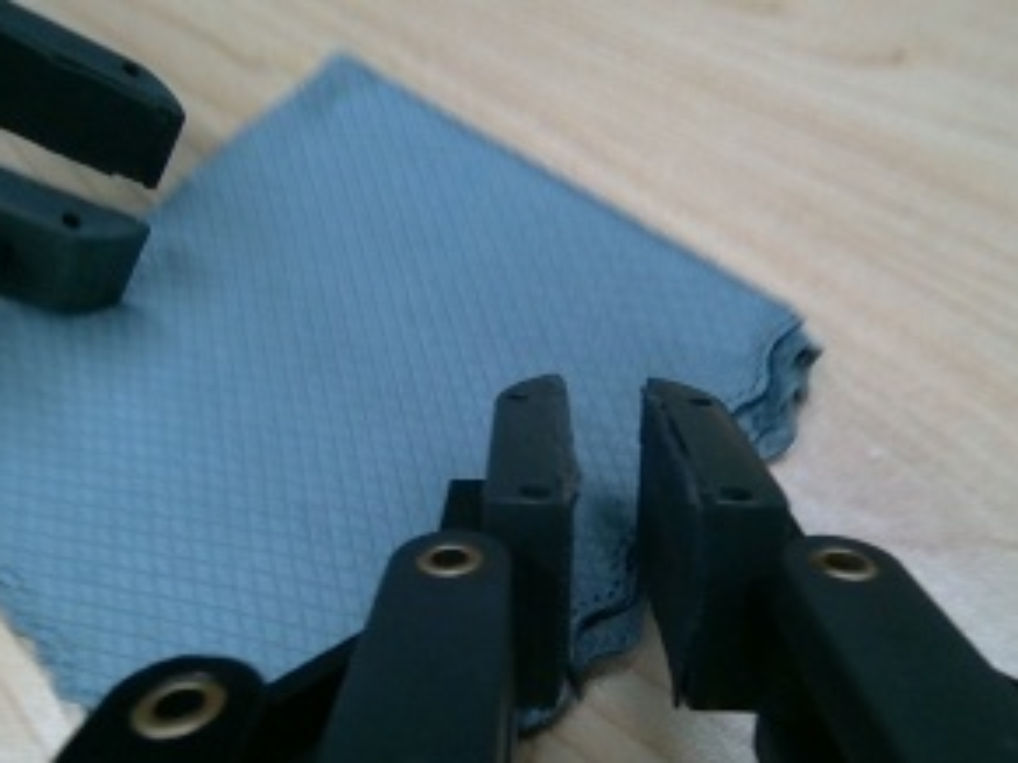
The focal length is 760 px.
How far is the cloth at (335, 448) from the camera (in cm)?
12.8
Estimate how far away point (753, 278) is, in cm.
14.3
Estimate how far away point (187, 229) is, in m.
0.156
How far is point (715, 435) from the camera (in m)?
0.083
